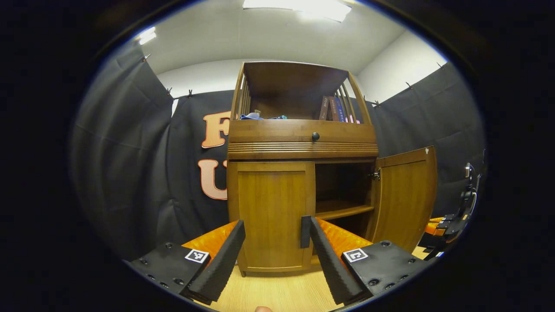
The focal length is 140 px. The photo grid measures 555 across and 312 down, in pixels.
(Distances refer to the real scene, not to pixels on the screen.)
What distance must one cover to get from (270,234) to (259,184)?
19.3 cm

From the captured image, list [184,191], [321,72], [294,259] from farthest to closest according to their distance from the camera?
[184,191] > [321,72] > [294,259]

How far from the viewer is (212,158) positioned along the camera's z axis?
92.9 cm

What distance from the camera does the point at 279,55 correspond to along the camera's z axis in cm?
170.3

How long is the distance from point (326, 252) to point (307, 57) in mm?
2666

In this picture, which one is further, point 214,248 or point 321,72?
point 321,72

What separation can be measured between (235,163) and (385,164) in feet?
1.688

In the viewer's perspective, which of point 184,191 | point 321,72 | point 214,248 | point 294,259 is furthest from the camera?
point 184,191

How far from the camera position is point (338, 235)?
0.099 metres

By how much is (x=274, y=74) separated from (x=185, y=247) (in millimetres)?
893

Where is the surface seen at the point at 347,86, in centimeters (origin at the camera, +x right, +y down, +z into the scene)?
(47.0, -53.4, 71.1)

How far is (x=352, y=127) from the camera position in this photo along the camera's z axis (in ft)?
1.491

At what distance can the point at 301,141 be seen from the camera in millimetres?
433

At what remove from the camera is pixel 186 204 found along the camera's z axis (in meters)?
0.815

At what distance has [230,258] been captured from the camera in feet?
0.271

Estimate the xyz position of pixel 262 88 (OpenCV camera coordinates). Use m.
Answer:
(-0.092, -0.525, 0.810)

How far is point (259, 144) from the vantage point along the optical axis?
1.395 feet

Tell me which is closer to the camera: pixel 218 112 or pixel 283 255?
pixel 283 255

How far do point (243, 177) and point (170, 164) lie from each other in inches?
30.50

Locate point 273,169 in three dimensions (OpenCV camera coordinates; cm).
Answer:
(-0.9, 4.0, 41.8)

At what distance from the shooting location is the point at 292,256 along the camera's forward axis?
36.7cm

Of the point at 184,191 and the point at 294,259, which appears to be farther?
the point at 184,191

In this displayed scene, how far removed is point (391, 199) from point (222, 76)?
2215 mm
